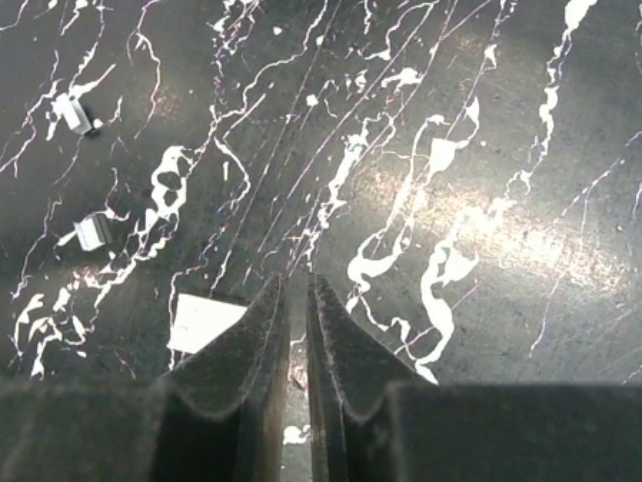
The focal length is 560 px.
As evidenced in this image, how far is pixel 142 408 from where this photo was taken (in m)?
0.04

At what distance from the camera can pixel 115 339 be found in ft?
1.10

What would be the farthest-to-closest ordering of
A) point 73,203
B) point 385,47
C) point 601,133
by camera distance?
point 73,203
point 385,47
point 601,133

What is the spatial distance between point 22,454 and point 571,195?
0.31 metres

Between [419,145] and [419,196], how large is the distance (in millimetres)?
29

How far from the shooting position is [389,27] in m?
0.32

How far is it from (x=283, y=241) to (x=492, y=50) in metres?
0.16

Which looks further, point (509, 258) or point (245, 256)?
point (245, 256)

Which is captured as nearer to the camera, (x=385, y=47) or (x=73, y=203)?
(x=385, y=47)

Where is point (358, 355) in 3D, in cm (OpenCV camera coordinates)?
(0.6, 1.8, 9.2)

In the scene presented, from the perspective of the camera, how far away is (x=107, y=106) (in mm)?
343

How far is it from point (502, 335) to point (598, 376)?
0.05 m

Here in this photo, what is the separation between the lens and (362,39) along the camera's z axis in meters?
0.32

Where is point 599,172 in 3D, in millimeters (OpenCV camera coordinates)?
(147, -36, 297)

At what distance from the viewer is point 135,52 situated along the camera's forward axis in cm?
34.3

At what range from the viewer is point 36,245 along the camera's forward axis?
1.134 feet

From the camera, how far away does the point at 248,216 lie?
0.33 m

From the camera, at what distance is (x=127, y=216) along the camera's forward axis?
1.106 feet

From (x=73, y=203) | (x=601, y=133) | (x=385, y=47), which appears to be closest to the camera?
(x=601, y=133)

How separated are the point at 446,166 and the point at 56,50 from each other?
0.26 metres

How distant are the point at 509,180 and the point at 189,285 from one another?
0.19 meters

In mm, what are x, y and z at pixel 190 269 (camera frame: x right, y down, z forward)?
(-77, 17, 329)
